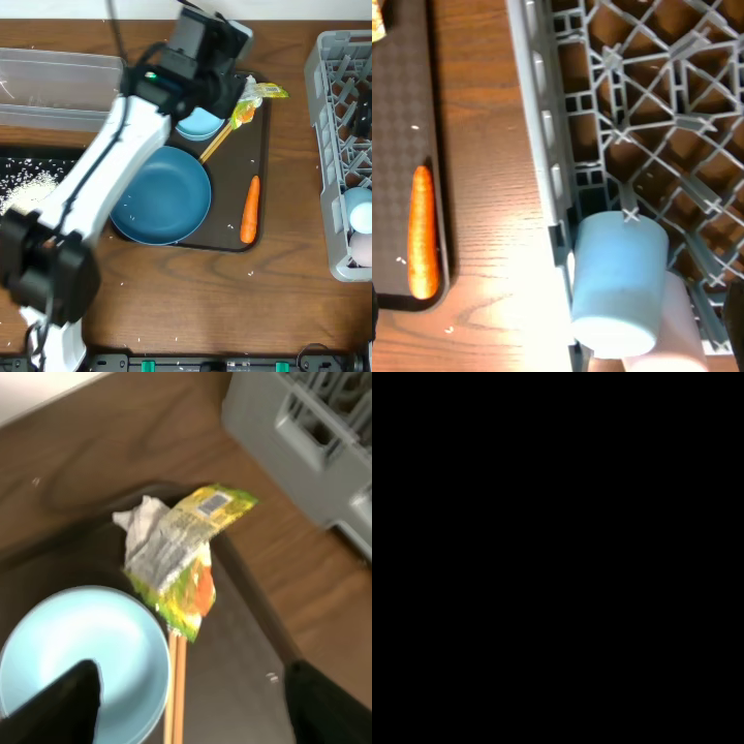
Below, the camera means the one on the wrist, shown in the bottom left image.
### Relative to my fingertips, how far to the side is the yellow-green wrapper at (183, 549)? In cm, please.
0.9 left

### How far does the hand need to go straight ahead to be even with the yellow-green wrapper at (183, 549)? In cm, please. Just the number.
17.0

